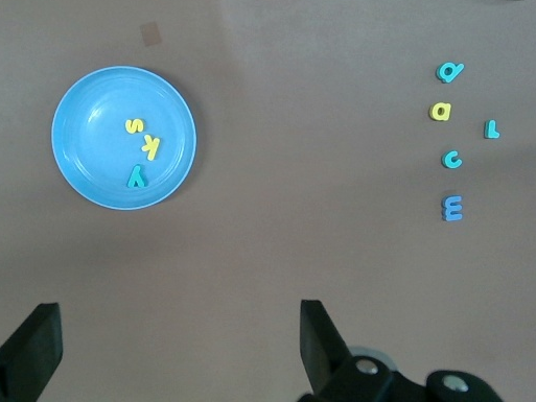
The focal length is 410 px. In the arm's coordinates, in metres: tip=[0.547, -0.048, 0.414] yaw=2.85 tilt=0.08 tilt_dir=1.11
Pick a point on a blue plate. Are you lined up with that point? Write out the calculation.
Blue plate: at (103, 162)
Where the gripper would land: (205, 149)
Gap right in the image ≈ -0.143 m
Gap up in the image ≈ -0.016 m
Image right, in the arm's axes = (cos(yaw), sin(yaw)) = (cos(2.85), sin(2.85)) = (-0.958, 0.287)
Image up, in the arm's axes = (-sin(yaw), cos(yaw)) = (-0.287, -0.958)
Move = gap right × image right + gap up × image up = -0.143 × (-0.958, 0.287) + (-0.016) × (-0.287, -0.958) = (0.142, -0.026) m
New position = tip + move = (0.547, -0.048) + (0.142, -0.026) = (0.689, -0.074) m
Length of the move = √(0.142² + (-0.026)²) = 0.144 m
Lined up (within 0.02 m)? 0.144 ≥ 0.02, so no
